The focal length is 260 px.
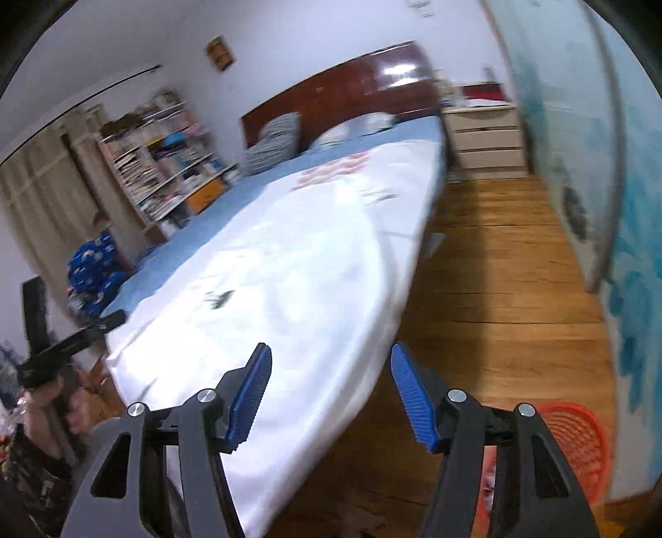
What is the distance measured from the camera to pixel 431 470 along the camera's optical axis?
1.630 ft

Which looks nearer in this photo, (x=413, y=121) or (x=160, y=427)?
(x=160, y=427)

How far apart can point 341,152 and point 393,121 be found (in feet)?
1.624

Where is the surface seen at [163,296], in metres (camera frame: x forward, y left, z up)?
(0.725, 0.571, -0.044)

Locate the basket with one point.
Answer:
(579, 447)

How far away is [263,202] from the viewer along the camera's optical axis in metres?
1.085

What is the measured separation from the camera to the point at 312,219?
62.6cm

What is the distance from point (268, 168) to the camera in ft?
6.299

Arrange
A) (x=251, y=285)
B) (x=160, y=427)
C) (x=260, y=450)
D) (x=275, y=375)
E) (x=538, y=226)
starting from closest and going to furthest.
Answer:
(x=160, y=427), (x=260, y=450), (x=275, y=375), (x=251, y=285), (x=538, y=226)

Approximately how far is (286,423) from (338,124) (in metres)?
2.112

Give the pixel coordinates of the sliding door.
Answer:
[600,166]

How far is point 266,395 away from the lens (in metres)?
0.263

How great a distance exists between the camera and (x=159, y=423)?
63 millimetres

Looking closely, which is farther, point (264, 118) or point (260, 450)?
point (264, 118)

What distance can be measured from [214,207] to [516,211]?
198.2 centimetres

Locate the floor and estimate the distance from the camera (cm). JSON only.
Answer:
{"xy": [497, 269], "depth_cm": 89.4}

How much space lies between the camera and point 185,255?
1059 mm

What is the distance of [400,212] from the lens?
1.630ft

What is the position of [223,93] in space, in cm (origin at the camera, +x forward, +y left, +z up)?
(206.4, 121.6, 211.8)

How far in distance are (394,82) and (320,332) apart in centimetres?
194.5
